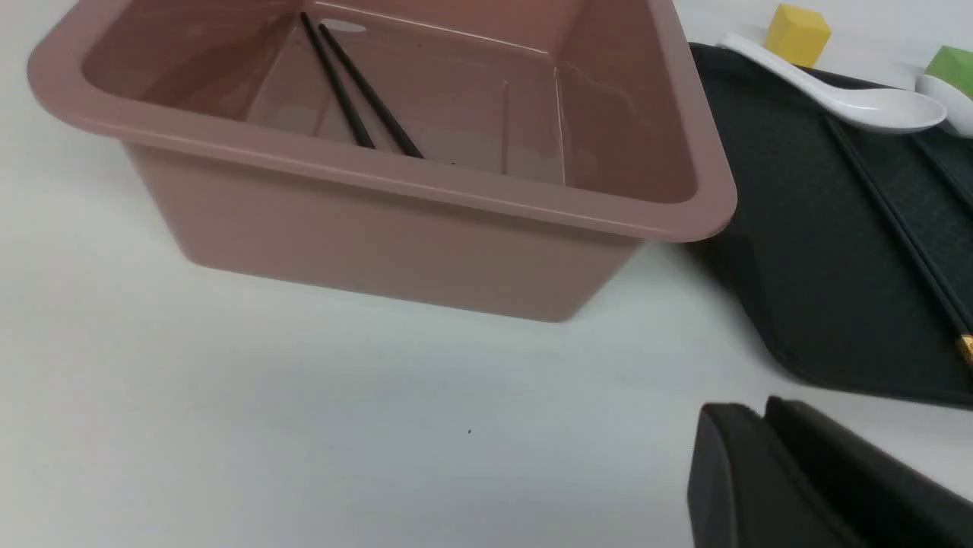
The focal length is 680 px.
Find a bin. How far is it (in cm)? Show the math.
Location: (379, 229)
Endpoints: (131, 160), (727, 160)
Apparent size = 727 − 131 = 596 px
True size ≈ 20.1 cm
Depth = focal length × true size / apparent size = 680 × 20.1 / 596 = 22.9 cm
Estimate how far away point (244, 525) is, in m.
0.213
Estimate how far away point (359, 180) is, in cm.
20.0
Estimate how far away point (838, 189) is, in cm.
42.7
